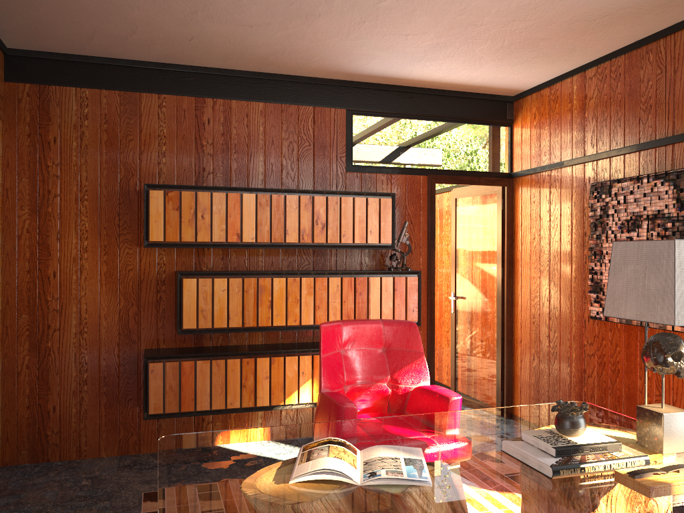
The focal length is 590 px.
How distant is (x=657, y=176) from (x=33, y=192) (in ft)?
12.2

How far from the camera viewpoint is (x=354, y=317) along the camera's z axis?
13.2ft

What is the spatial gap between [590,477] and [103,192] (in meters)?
3.25

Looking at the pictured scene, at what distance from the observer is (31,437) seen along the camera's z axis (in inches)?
146

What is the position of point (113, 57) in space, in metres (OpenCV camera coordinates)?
(-1.46, -1.28, 3.80)

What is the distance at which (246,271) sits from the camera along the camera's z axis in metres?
3.84

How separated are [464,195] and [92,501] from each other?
3642 millimetres

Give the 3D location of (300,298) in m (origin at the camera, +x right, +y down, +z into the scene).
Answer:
(-0.27, 0.28, 3.91)

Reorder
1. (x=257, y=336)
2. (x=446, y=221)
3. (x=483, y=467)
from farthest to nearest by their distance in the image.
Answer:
(x=446, y=221) → (x=257, y=336) → (x=483, y=467)

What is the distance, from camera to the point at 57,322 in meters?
3.75

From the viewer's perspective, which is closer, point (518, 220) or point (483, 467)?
point (483, 467)

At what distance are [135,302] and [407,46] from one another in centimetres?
237

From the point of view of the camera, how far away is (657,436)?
6.70ft

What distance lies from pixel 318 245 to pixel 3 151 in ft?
6.69

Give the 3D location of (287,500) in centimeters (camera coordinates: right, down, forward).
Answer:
(-15, 67, 163)

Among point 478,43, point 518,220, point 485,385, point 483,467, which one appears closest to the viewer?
point 483,467

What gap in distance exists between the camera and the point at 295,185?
4.20 metres

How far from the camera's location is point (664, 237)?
3.24m

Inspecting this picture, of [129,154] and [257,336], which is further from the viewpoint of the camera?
[257,336]

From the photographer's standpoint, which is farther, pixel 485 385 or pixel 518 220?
pixel 485 385

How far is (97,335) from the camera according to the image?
382cm

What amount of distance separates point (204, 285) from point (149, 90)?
4.44 feet

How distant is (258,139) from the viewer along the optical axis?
13.5 feet
